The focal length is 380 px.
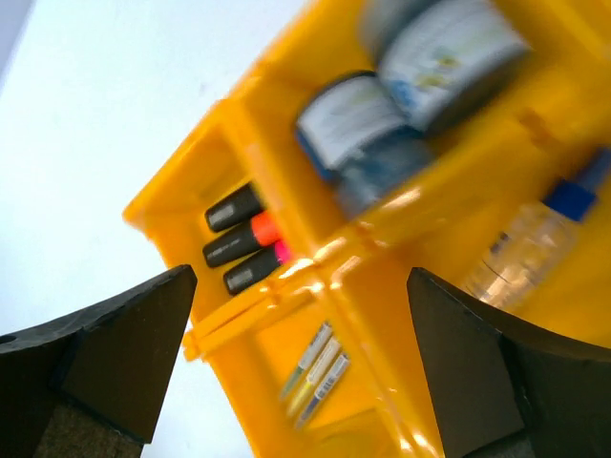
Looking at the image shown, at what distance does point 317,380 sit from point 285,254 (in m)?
0.106

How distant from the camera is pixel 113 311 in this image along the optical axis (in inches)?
3.73

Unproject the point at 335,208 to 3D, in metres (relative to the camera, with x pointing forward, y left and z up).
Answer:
(0.222, -0.013, 0.010)

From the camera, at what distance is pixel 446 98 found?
17.6cm

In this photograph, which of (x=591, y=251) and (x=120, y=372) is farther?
(x=591, y=251)

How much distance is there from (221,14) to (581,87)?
11.45 inches

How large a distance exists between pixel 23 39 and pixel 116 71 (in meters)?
0.228

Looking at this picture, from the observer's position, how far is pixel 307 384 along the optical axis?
0.307 metres

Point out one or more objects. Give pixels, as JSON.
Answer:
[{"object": "clear bottle", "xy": [520, 248]}]

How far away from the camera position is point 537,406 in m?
0.063

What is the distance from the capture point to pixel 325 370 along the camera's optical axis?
0.297m

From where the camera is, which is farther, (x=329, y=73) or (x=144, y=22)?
(x=144, y=22)

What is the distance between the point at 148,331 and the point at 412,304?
0.305 feet

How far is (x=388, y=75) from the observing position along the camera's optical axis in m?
0.197

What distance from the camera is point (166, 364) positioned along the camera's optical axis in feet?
0.406

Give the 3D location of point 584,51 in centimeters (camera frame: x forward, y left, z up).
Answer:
(16.3, -11.9, 7.7)

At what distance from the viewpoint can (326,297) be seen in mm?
206
